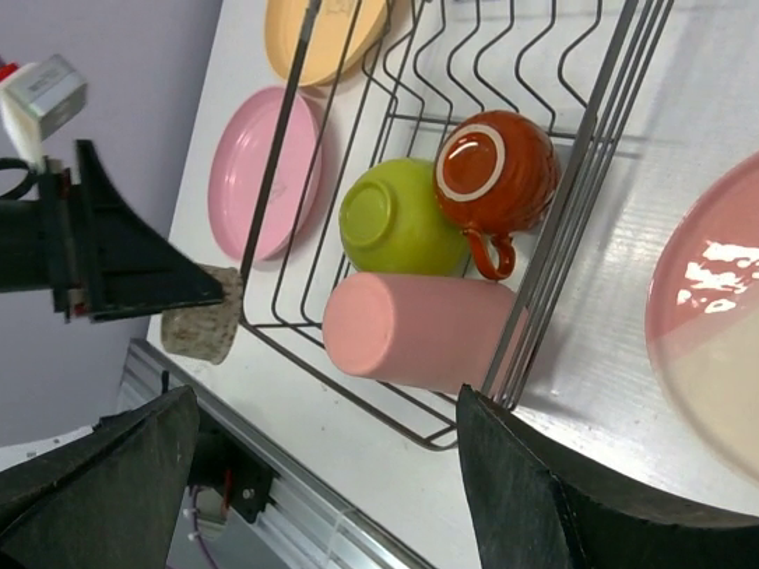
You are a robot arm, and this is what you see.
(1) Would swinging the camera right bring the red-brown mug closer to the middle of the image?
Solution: Yes
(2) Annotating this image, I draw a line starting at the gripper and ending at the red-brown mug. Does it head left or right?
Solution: Right
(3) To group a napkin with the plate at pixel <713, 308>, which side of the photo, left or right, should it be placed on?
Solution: Right
